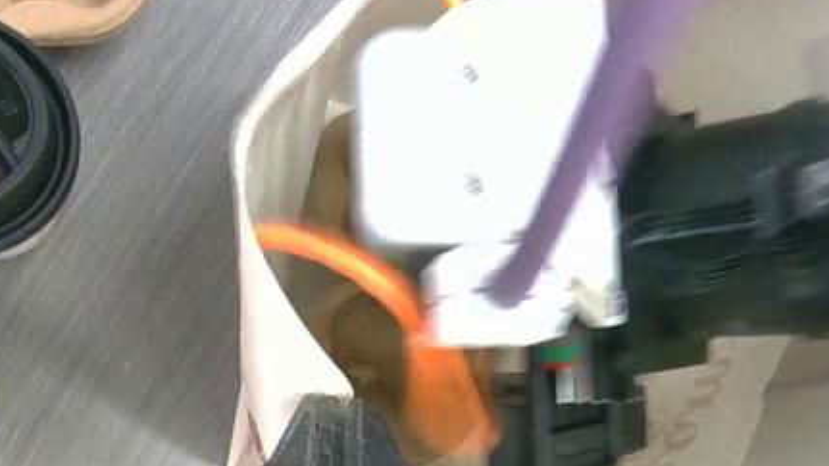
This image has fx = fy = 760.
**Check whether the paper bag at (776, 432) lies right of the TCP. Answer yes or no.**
yes

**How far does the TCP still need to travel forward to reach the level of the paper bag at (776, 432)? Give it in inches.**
0.8in

